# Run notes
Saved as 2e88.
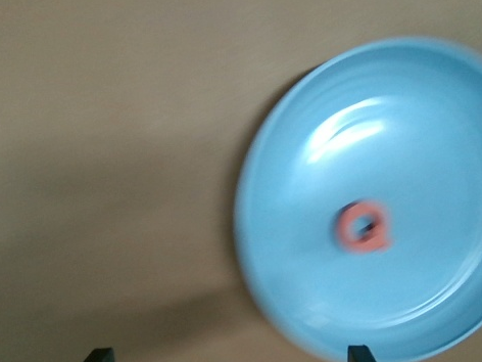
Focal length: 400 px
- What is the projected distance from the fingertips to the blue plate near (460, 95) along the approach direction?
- About 0.092 metres
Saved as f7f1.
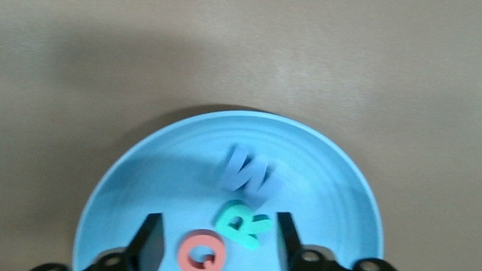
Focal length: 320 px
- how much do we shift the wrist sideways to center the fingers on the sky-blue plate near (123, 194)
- Left: 0.063 metres
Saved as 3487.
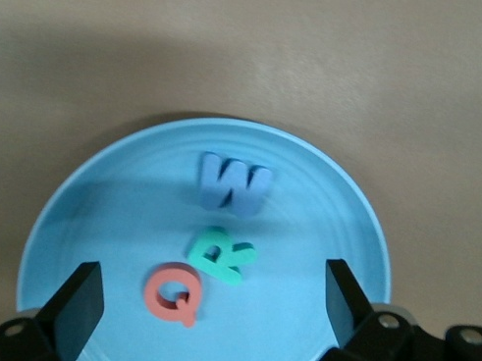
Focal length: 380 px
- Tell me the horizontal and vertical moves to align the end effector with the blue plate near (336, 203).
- Right: 0.066 metres, then up: 0.011 metres
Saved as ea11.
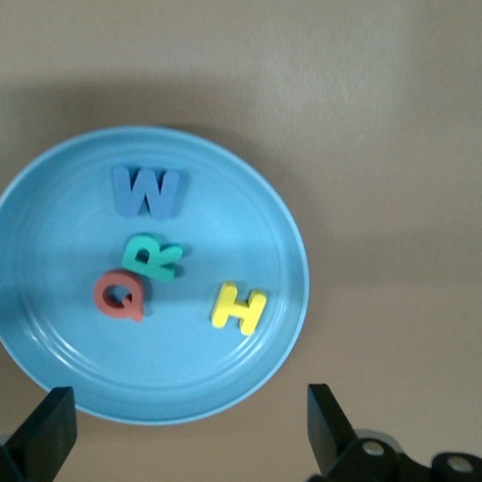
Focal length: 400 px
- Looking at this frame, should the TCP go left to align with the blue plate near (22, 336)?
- Yes
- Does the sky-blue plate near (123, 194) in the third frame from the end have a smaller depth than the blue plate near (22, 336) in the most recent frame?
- Yes
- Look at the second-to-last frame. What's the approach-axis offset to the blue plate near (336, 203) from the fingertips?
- About 0.050 metres
